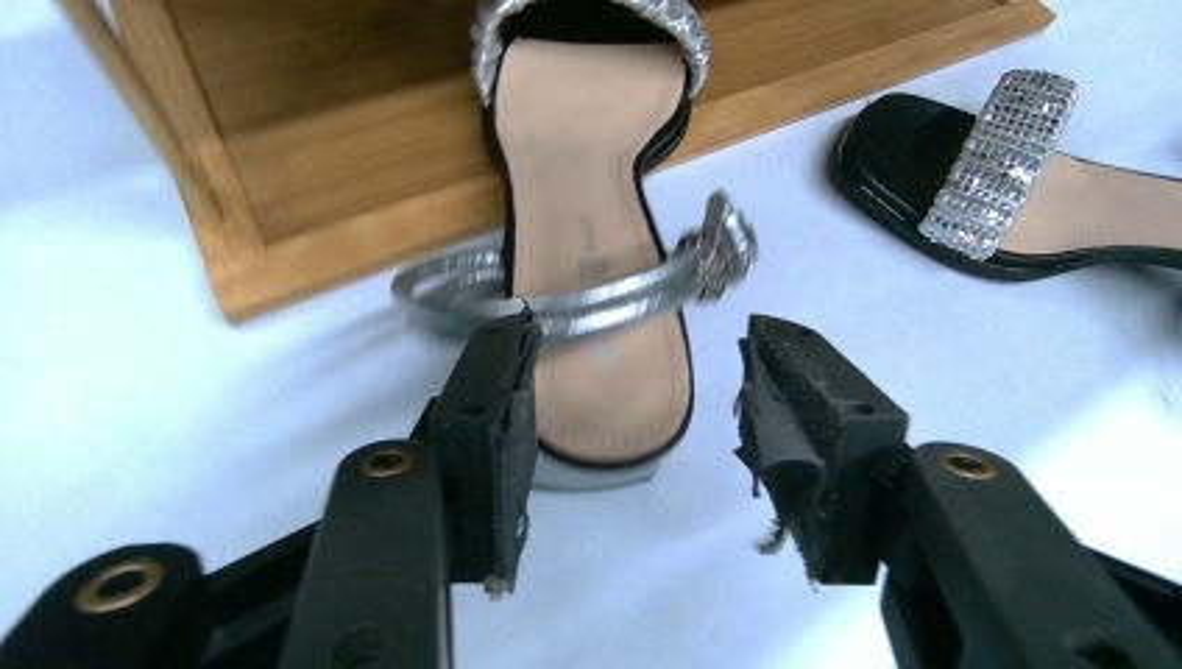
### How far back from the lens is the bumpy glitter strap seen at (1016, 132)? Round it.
About 10 in

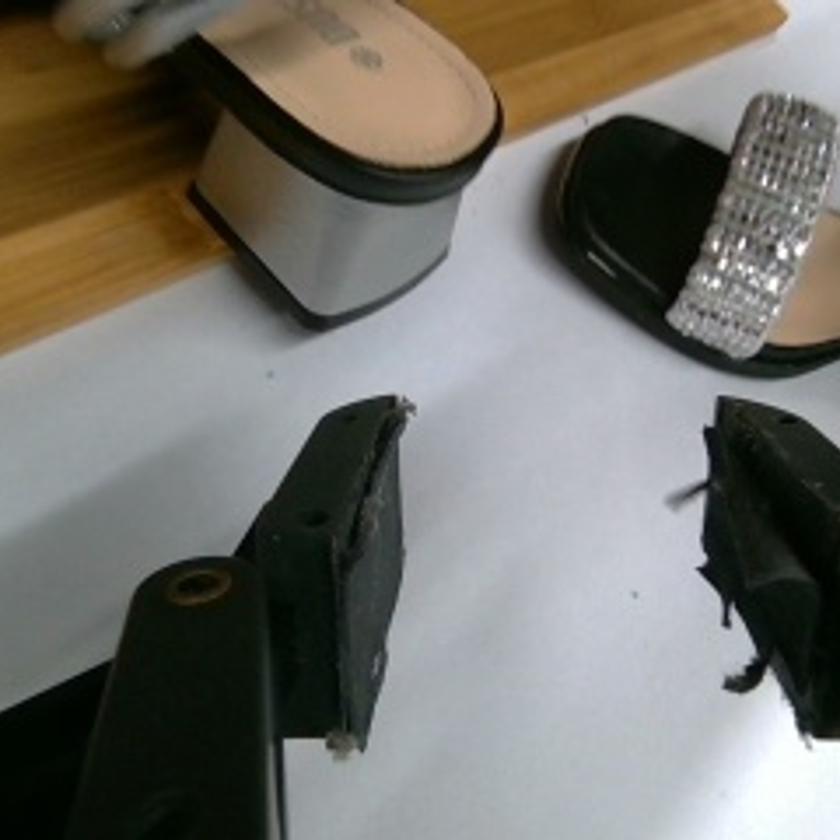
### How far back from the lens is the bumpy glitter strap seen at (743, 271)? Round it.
About 9 in

